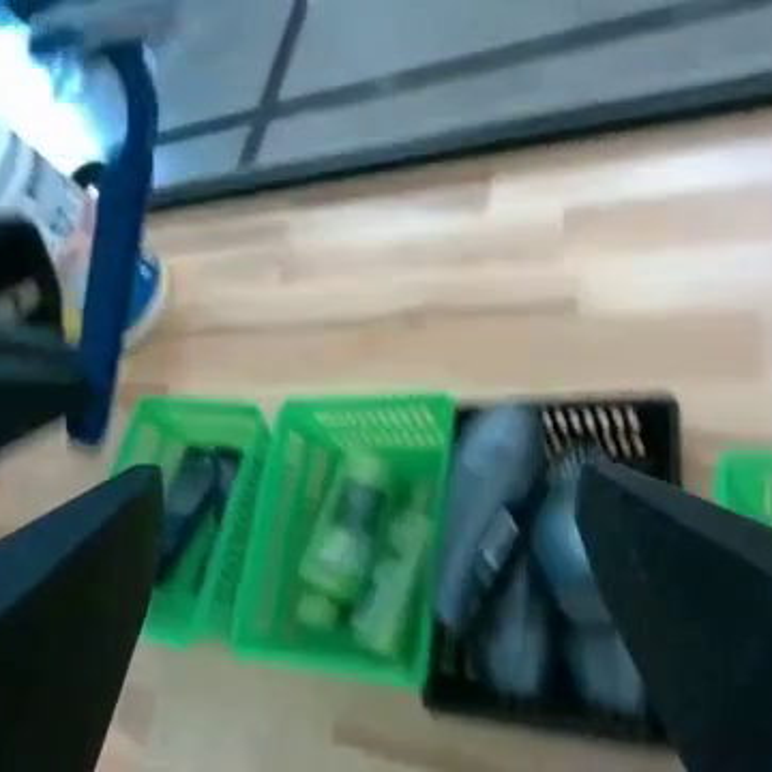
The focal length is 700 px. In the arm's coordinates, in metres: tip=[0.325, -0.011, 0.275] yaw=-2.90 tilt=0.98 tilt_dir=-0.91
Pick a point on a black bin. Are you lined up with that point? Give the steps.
Black bin: pixel (646, 419)
Going straight down, the gripper lands at: (662, 673)
Offset right in the image ≈ 0.022 m, ignoring height (the point only appears left of the landing spot because of the viewpoint)
Offset up in the image ≈ 0.110 m
Image right, in the arm's axes = (cos(yaw), sin(yaw)) = (cos(-2.90), sin(-2.90)) = (-0.971, -0.239)
Image up, in the arm's axes = (-sin(yaw), cos(yaw)) = (0.239, -0.971)
Move = offset right × image right + offset up × image up = 0.022 × (-0.971, -0.239) + 0.110 × (0.239, -0.971) = (0.005, -0.112) m
New position = tip + move = (0.325, -0.011) + (0.005, -0.112) = (0.330, -0.123) m
Length of the move = √(0.005² + (-0.112)²) = 0.112 m
Lined up (within 0.02 m)? 0.112 ≥ 0.02, so no
